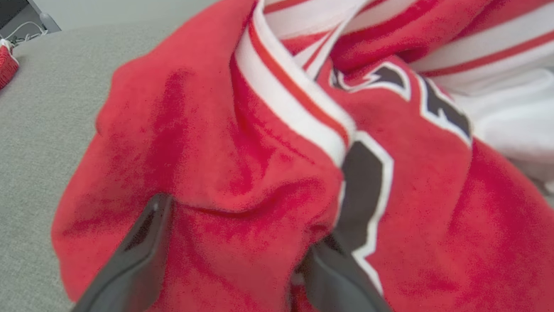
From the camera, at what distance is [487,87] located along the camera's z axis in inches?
5.77

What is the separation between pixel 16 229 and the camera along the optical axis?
0.201 meters

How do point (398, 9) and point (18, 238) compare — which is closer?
point (398, 9)

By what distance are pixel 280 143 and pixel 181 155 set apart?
0.032 metres

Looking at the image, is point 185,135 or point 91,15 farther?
point 91,15

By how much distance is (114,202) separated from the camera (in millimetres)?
105

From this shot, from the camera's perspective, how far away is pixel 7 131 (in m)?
0.286

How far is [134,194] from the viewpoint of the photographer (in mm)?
107

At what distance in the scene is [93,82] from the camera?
315mm

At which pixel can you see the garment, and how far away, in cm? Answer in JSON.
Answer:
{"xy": [224, 133], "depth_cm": 10.3}

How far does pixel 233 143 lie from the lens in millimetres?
104

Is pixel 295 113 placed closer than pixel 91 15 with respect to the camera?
Yes

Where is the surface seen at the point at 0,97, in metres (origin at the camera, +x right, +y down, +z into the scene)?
(-0.294, -0.064, 0.341)

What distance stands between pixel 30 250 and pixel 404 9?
0.745 feet

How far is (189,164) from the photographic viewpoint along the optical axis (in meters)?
0.107

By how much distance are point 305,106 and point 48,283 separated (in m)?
0.168

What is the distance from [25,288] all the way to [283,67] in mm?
183

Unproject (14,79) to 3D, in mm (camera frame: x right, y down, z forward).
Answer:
(-298, -89, 368)
